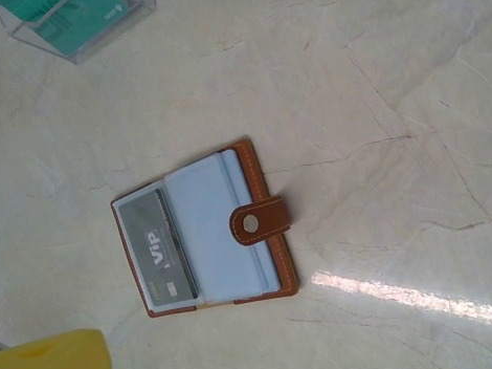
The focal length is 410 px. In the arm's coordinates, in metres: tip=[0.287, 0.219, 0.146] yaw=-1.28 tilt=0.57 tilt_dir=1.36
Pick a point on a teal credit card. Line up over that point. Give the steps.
Teal credit card: at (70, 3)
Going straight down, the gripper lands at: (442, 215)
Offset right in the picture ≈ -0.240 m
Offset up in the picture ≈ 0.126 m
Picture right, in the arm's axes = (cos(yaw), sin(yaw)) = (cos(-1.28), sin(-1.28)) = (0.287, -0.958)
Picture up, in the arm's axes = (-sin(yaw), cos(yaw)) = (0.958, 0.287)
Move = offset right * picture right + offset up * picture up = -0.240 * (0.287, -0.958) + 0.126 * (0.958, 0.287) = (0.052, 0.266) m
New position = tip + move = (0.287, 0.219) + (0.052, 0.266) = (0.339, 0.485) m
Distance to move = sqrt(0.052^2 + 0.266^2) = 0.271 m
Lined up before the move (within 0.02 m)? 0.271 >= 0.02, so no
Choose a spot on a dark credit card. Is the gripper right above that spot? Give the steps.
Dark credit card: at (154, 239)
Going straight down, the gripper lands at: (442, 215)
Offset right in the picture ≈ -0.210 m
Offset up in the picture ≈ -0.042 m
Picture right, in the arm's axes = (cos(yaw), sin(yaw)) = (cos(-1.28), sin(-1.28)) = (0.287, -0.958)
Picture up, in the arm's axes = (-sin(yaw), cos(yaw)) = (0.958, 0.287)
Move = offset right * picture right + offset up * picture up = -0.210 * (0.287, -0.958) + (-0.042) * (0.958, 0.287) = (-0.101, 0.189) m
New position = tip + move = (0.287, 0.219) + (-0.101, 0.189) = (0.186, 0.408) m
Distance to move = sqrt((-0.101)^2 + 0.189^2) = 0.214 m
Lined up (within 0.02 m)? 0.214 >= 0.02, so no
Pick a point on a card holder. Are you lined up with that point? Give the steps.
Card holder: at (242, 275)
Going straight down, the gripper lands at: (442, 215)
Offset right in the picture ≈ -0.124 m
Offset up in the picture ≈ -0.053 m
Picture right, in the arm's axes = (cos(yaw), sin(yaw)) = (cos(-1.28), sin(-1.28)) = (0.287, -0.958)
Picture up, in the arm's axes = (-sin(yaw), cos(yaw)) = (0.958, 0.287)
Move = offset right * picture right + offset up * picture up = -0.124 * (0.287, -0.958) + (-0.053) * (0.958, 0.287) = (-0.086, 0.104) m
New position = tip + move = (0.287, 0.219) + (-0.086, 0.104) = (0.201, 0.323) m
Distance to move = sqrt((-0.086)^2 + 0.104^2) = 0.135 m
Lined up (within 0.02 m)? 0.135 >= 0.02, so no
